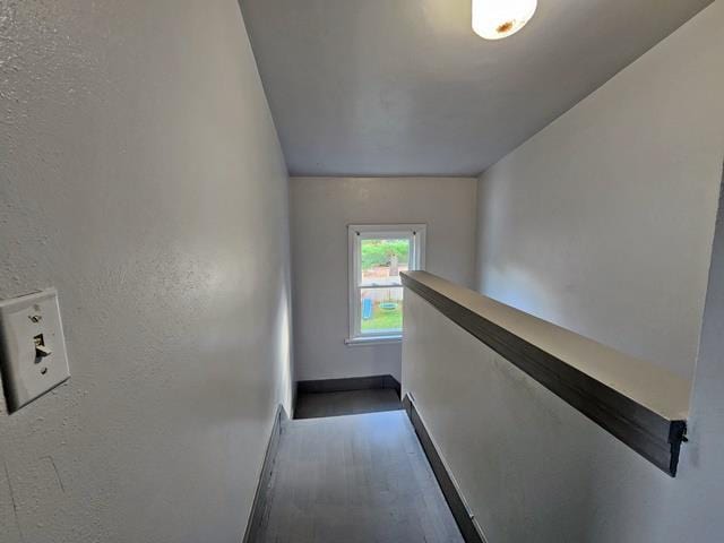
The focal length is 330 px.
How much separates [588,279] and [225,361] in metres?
2.31

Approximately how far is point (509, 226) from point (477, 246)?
689mm

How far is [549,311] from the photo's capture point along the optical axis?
2664 millimetres

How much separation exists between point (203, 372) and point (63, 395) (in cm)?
50

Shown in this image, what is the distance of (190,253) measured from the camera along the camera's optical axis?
818 millimetres

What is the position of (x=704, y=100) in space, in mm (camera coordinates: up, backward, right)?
(782, -1524, 1562)

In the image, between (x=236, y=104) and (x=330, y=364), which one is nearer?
(x=236, y=104)

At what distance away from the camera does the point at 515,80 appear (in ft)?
6.64

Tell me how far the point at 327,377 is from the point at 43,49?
12.4ft

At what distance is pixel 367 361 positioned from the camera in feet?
12.9

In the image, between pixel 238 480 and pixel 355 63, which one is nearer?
pixel 238 480

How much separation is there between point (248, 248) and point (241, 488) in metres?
0.95

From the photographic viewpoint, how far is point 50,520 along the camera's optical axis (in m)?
0.38

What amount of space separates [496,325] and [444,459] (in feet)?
3.15

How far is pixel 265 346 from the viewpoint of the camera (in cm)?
187

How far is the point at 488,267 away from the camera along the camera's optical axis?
11.8 feet

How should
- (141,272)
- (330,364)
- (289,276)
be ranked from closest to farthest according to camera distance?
(141,272)
(289,276)
(330,364)

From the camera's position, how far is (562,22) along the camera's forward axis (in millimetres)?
1617

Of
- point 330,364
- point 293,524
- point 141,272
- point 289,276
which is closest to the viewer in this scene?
point 141,272

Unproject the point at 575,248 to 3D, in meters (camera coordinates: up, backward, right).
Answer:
(0.16, -2.37, 1.51)

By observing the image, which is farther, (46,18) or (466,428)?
(466,428)

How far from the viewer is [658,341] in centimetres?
178

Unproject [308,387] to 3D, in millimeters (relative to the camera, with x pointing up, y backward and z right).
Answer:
(-1334, -3842, -618)
